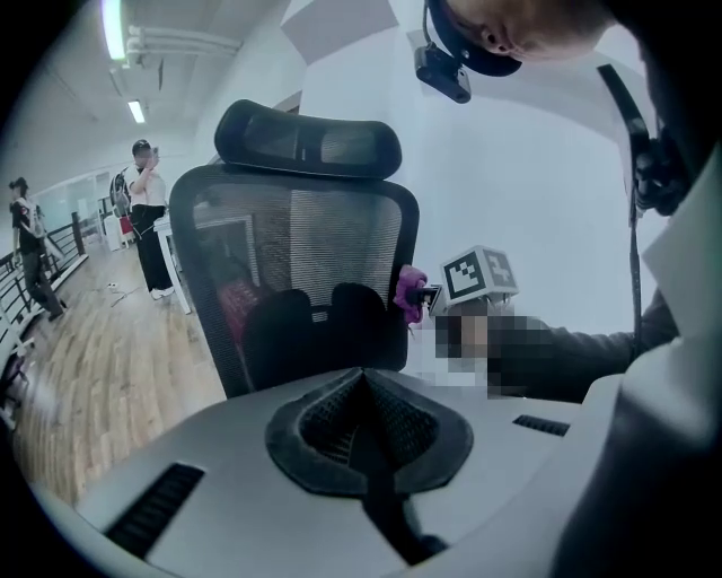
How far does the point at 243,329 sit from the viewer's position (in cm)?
26.7

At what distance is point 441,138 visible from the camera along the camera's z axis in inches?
16.20

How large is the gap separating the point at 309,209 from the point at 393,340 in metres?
0.374

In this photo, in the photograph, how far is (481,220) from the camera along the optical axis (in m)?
0.439

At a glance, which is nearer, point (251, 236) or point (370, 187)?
point (251, 236)

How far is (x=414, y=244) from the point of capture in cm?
43.2

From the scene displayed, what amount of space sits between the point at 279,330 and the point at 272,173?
299 mm

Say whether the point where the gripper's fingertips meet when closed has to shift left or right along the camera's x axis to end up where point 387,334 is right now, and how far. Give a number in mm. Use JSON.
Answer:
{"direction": "right", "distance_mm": 63}

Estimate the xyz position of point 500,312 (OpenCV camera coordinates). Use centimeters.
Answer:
(18.2, 3.6, 18.3)

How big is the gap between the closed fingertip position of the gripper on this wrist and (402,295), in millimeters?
254

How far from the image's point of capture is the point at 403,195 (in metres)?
0.402

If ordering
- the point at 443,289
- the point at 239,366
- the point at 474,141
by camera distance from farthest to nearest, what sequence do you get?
the point at 474,141, the point at 239,366, the point at 443,289

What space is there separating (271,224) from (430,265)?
514 millimetres

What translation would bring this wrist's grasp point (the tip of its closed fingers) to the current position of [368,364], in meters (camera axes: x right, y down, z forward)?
(0.013, 0.145, 0.291)

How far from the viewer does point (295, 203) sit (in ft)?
0.991

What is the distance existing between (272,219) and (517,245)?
0.636 m

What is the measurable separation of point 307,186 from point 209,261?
231 mm

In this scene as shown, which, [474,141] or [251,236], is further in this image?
[474,141]

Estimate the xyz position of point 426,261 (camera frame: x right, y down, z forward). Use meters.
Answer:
(0.240, -0.084, 0.585)

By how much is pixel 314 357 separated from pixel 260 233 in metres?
0.267

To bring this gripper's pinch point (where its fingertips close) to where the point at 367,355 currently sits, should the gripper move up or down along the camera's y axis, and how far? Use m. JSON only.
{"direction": "down", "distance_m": 0.119}

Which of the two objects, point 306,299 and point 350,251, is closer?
point 306,299

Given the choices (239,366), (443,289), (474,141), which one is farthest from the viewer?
(474,141)

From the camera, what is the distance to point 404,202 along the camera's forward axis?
408 mm

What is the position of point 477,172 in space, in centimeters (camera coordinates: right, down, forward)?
(35.3, -33.8, 39.4)

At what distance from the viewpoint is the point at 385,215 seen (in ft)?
1.330

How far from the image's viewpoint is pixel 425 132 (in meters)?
0.429
